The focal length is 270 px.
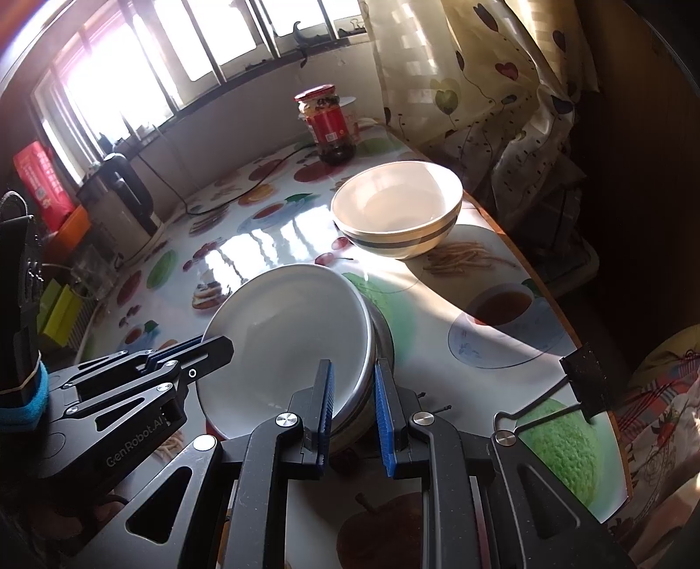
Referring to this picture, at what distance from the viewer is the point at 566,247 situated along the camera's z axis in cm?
48.9

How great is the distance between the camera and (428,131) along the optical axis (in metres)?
0.457

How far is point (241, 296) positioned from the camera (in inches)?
6.61

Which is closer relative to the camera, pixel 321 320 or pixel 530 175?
pixel 321 320

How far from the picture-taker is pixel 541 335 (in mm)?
160

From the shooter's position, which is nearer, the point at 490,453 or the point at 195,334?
the point at 490,453

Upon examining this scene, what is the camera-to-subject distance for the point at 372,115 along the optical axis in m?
0.561

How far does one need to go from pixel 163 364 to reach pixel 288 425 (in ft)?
0.286

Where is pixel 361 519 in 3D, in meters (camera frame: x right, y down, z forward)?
(0.007, 0.139, 0.125)

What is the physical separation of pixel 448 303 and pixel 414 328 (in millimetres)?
35

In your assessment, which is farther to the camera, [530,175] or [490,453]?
[530,175]

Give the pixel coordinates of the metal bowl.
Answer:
[380,345]

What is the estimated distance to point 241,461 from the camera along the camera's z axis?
61 millimetres

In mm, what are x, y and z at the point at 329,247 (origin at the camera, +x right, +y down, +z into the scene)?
(-21, -51, 281)

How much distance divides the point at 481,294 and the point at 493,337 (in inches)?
1.53

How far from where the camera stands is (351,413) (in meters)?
0.115

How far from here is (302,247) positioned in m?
0.296
